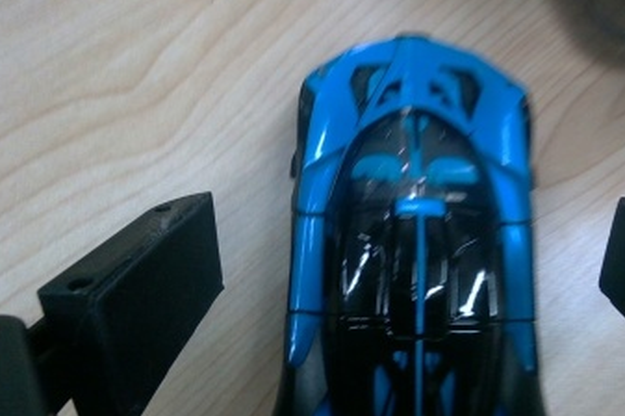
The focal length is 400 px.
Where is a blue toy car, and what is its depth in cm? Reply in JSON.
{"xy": [412, 342], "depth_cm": 9.1}
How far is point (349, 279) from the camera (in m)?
0.097
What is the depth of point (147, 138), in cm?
13.6
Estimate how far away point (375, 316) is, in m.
0.093
